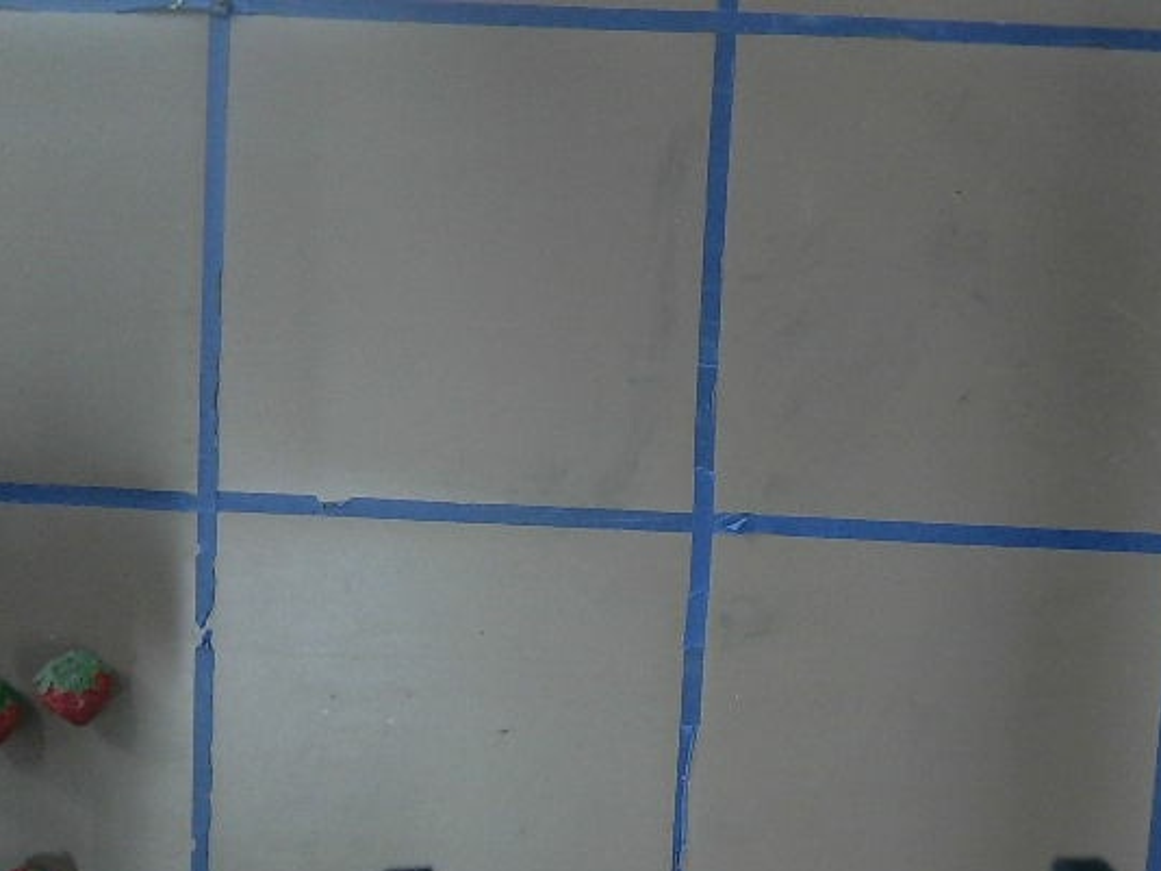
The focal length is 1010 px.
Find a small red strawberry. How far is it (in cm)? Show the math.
Position in the image: (77, 683)
Edges: (51, 660), (100, 710)
Span in pixels = sqrt((100 - 51)^2 + (710 - 660)^2) = 70 px
Physical span: about 3.3 cm
Distance = focal length * physical span / span in pixels = 1010 * 3.3 / 70 = 47.6 cm
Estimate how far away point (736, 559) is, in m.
0.49
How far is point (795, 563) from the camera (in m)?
0.49
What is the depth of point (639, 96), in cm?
48.2
